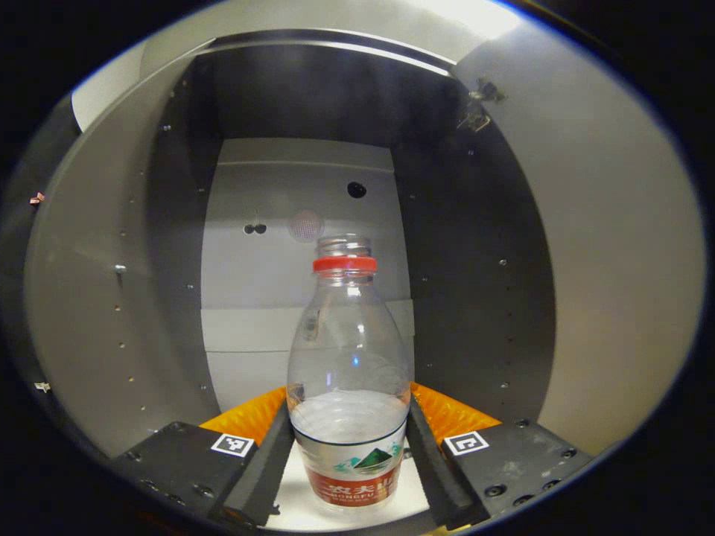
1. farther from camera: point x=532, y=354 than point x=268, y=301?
No.
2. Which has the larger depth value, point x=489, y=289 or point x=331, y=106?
point x=331, y=106
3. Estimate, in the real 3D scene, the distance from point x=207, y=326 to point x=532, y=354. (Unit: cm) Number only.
43
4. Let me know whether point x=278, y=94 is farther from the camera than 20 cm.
Yes.
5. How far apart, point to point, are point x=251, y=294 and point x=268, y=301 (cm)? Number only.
3
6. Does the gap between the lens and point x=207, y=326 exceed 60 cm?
No.
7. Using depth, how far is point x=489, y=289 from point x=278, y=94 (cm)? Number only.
43
